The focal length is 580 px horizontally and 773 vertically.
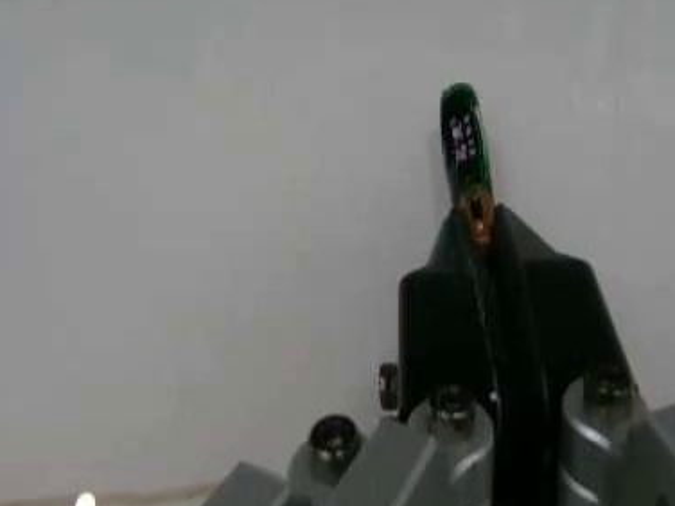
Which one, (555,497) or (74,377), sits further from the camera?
(74,377)

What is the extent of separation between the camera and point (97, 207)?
16.6 centimetres

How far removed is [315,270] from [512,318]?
0.176 feet

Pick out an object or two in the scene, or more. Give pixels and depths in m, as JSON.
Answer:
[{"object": "small green wrapper", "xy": [462, 142], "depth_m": 0.143}]

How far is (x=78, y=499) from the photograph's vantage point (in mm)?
122

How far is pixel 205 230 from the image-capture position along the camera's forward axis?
15.4cm

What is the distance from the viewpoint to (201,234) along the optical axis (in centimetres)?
15.4

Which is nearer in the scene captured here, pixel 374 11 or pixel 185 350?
pixel 185 350

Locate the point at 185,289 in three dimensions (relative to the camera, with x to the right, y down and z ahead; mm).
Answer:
(-36, 7, 145)

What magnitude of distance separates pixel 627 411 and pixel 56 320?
0.420 ft

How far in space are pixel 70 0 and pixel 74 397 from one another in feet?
0.454

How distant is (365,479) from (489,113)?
0.107m

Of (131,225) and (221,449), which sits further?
(131,225)

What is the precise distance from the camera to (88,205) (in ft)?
0.549

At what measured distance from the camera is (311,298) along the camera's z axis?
0.137m

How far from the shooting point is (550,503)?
0.294 feet

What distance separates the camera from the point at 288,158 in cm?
16.3

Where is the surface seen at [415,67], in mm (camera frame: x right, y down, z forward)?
(24, -42, 174)
